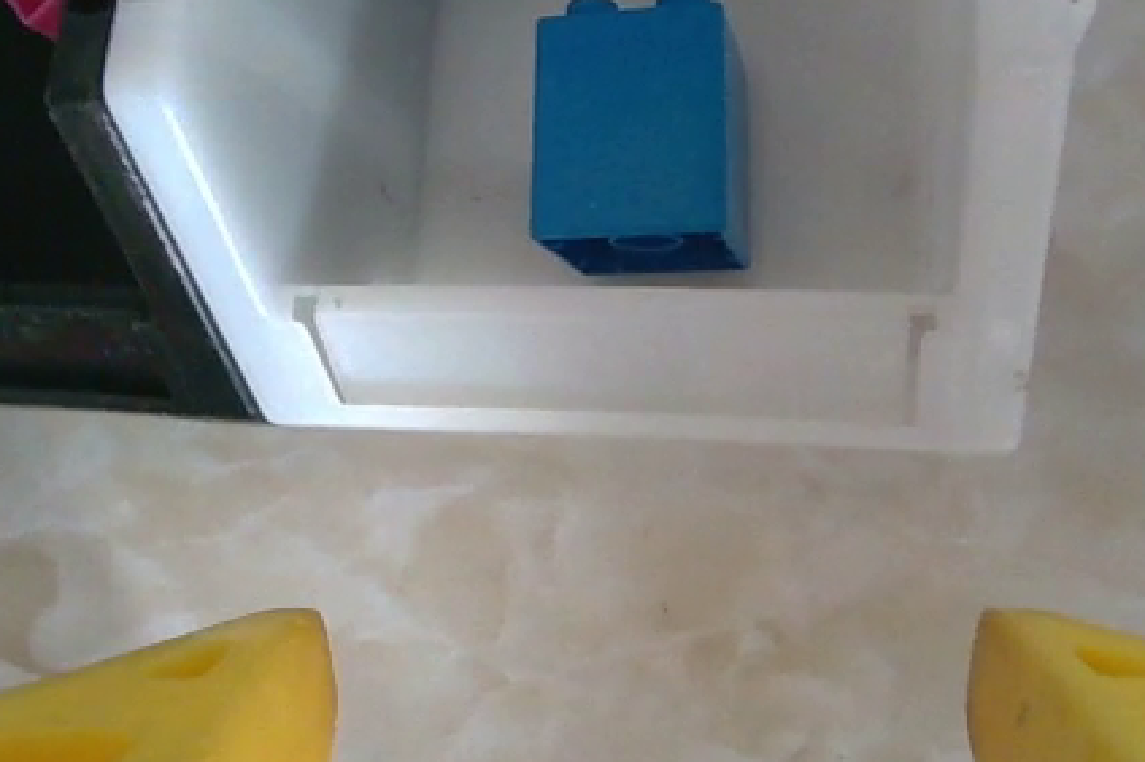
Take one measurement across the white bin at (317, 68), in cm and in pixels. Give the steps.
True span: about 12.2 cm
Edge pixels: (114, 27), (1084, 27)
Apparent span = 1084 - 114 = 970 px
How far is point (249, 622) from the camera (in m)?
0.086
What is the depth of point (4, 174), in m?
0.234
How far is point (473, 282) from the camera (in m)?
0.207
